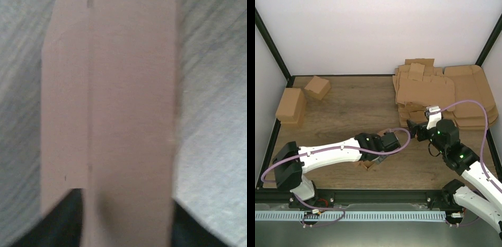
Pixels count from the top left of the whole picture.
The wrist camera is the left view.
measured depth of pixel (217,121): 7.2 inches.
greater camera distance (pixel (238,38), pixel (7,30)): Pixel (7,30).
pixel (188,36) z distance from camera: 7.3 inches.
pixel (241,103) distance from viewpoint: 7.0 inches.
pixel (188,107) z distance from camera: 7.4 inches.
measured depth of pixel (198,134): 7.4 inches.
